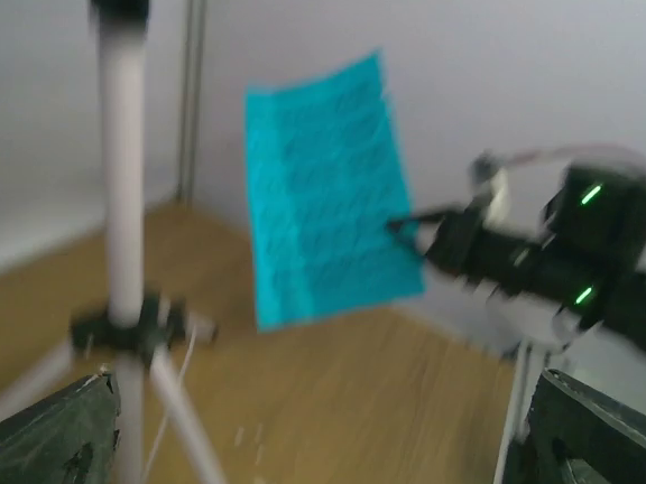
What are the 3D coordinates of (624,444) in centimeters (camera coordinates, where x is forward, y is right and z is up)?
(6.6, 4.5, -3.0)

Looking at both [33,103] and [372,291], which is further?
[33,103]

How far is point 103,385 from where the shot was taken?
0.09 m

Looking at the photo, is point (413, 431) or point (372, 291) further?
point (413, 431)

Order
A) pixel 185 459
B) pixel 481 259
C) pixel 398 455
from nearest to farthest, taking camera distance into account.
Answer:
pixel 481 259 < pixel 185 459 < pixel 398 455

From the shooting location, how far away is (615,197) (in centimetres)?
33.1

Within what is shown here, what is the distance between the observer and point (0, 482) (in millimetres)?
62

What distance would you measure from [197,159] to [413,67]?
0.48 m

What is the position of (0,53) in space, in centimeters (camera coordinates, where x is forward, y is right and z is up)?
(53.3, -39.8, 23.4)

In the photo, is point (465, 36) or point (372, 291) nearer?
point (372, 291)

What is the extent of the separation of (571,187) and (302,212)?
0.26 m

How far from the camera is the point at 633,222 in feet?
1.08

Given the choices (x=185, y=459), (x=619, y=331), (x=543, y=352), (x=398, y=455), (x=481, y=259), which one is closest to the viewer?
(x=619, y=331)

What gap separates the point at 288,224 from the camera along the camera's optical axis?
0.49 m

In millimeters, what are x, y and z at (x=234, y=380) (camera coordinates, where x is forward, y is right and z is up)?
(549, -110, -173)

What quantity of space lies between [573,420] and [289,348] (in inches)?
21.81

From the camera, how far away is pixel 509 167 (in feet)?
2.07

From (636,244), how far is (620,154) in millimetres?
294

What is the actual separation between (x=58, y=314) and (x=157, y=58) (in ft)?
1.48

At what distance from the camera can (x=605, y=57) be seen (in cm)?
53.3

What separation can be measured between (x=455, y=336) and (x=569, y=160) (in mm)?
314

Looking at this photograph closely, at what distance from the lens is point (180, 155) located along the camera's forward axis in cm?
89.5

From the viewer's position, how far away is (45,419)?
0.07 m
